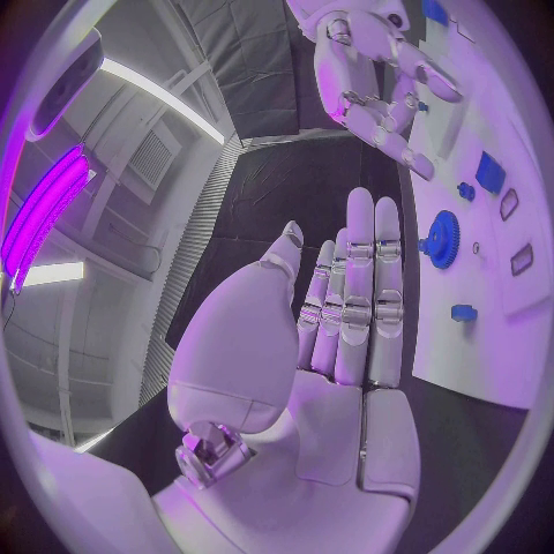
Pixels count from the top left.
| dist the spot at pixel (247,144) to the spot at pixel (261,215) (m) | 0.90 |
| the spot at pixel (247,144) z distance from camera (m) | 1.40 |
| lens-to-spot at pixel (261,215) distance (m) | 1.01 |
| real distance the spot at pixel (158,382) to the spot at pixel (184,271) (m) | 0.85 |
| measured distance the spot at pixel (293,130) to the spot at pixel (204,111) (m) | 1.81 |
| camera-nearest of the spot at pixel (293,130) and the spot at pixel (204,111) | spot at pixel (293,130) |
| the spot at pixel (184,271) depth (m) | 1.29 |
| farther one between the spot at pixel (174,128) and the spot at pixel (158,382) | spot at pixel (174,128) |
